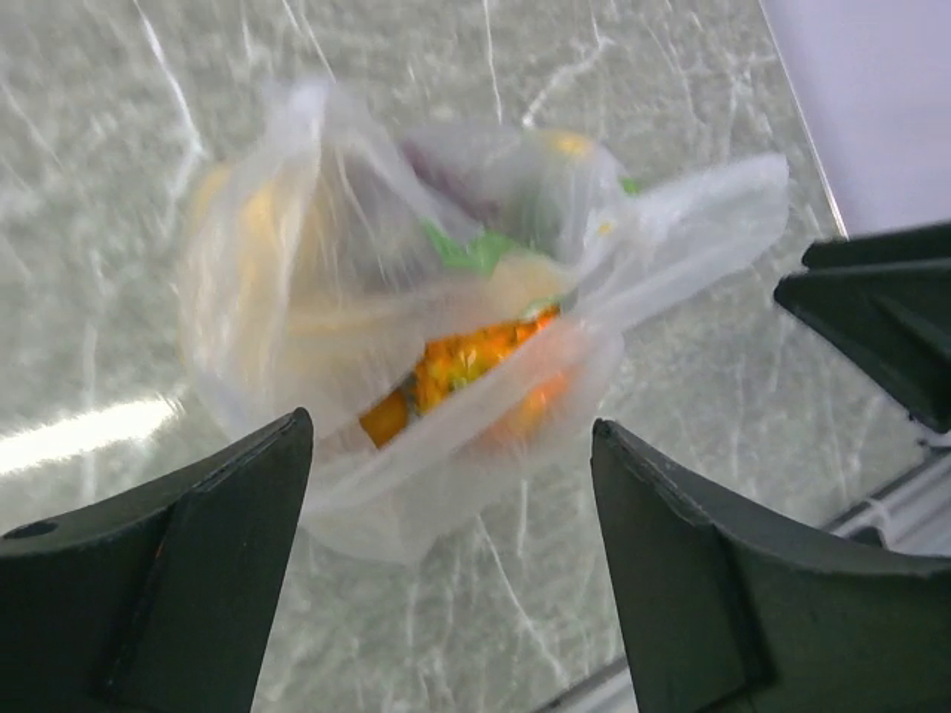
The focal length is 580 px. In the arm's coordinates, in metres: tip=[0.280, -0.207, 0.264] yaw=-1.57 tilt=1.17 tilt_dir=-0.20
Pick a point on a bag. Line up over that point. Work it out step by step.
Bag: at (424, 219)
Where the gripper would land: (294, 472)
Offset right in the picture ≈ 0.024 m
Offset up in the picture ≈ 0.109 m
Picture right, in the arm's axes = (cos(yaw), sin(yaw)) = (cos(-1.57), sin(-1.57)) = (0.001, -1.000)
Picture up, in the arm's axes = (-sin(yaw), cos(yaw)) = (1.000, 0.001)
Move = offset right × picture right + offset up × picture up = 0.024 × (0.001, -1.000) + 0.109 × (1.000, 0.001) = (0.109, -0.024) m
New position = tip + move = (0.280, -0.207) + (0.109, -0.024) = (0.389, -0.231) m
Length of the move = √(0.109² + (-0.024)²) = 0.112 m
Lined up before the move (within 0.02 m)? 0.112 ≥ 0.02, so no
